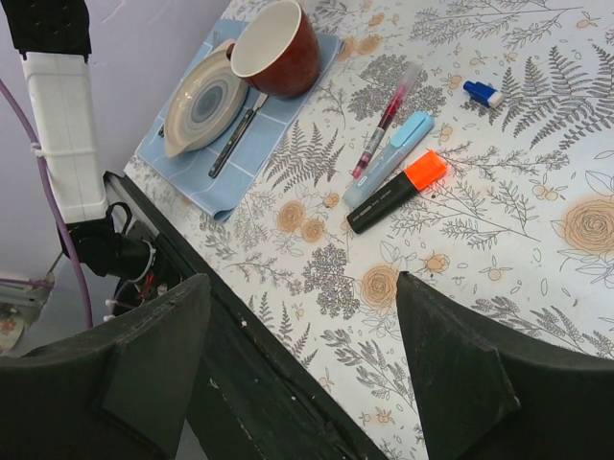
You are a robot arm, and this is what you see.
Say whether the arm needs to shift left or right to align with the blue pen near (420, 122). right
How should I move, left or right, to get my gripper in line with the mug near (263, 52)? left
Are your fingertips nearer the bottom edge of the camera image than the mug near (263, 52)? yes
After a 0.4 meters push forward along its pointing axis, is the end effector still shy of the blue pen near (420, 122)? no
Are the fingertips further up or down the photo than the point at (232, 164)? down
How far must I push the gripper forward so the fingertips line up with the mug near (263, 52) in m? 0.421 meters
